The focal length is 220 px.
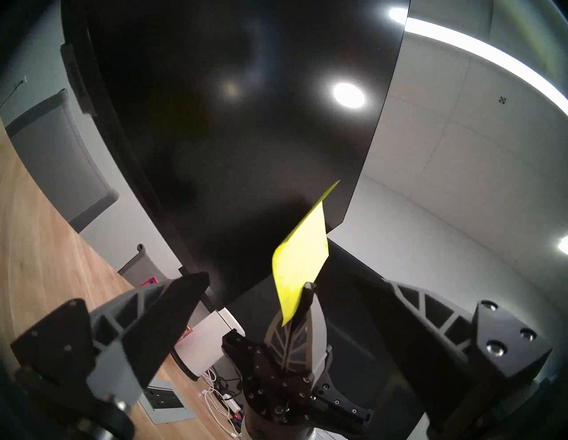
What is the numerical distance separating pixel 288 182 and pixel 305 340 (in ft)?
0.653

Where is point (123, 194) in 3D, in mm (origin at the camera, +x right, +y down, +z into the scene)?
(-1600, -241, 2008)

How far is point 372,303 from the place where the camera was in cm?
9.1

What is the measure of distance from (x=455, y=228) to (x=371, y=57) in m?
2.188

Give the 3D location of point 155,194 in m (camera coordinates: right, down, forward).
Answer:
(-0.106, -0.020, 0.172)

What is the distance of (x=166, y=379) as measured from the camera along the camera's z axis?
50.2 centimetres

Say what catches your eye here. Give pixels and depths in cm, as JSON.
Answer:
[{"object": "note", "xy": [299, 264], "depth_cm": 12.9}]

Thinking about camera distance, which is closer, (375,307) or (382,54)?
(375,307)

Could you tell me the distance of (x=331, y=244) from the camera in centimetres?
155.9

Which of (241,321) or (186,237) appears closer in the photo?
(186,237)

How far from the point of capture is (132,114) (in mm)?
125

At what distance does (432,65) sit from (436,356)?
2096mm

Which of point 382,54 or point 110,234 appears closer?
point 382,54

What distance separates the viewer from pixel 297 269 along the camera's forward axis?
128 mm

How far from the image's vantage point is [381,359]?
1069mm

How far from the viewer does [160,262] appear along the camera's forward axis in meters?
1.547

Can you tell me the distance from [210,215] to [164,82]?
0.136 meters

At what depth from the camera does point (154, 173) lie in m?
0.161
